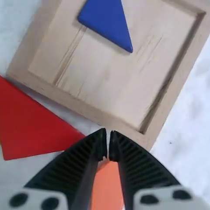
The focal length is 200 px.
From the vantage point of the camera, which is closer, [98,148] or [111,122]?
[98,148]

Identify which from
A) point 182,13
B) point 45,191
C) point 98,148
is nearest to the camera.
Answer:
point 45,191

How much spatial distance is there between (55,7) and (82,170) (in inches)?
4.79

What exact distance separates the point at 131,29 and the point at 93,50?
0.03 m

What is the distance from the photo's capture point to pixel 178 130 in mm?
154

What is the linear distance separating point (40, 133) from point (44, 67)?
1.98 inches

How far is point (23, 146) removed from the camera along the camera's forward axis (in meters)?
0.15

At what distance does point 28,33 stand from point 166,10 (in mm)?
106

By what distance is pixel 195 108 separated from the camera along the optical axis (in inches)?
6.02

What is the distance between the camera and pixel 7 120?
154 mm

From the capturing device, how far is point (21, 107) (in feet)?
0.50

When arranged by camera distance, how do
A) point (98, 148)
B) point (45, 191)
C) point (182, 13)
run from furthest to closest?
1. point (182, 13)
2. point (98, 148)
3. point (45, 191)

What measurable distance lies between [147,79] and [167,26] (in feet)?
0.14

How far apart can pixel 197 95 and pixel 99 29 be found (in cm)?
9.1

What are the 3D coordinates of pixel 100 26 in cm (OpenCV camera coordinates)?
(-0.3, -5.9, 14.9)

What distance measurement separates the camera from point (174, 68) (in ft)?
0.49

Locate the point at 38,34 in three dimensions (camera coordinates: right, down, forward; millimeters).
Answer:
(-49, -53, 152)

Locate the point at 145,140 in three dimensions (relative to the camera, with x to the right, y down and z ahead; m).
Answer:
(0.032, 0.028, 0.153)

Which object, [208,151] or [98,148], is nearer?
[98,148]

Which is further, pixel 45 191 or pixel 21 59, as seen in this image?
pixel 21 59

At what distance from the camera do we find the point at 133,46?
0.15 m

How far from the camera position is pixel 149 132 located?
152mm

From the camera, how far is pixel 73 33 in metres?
0.15
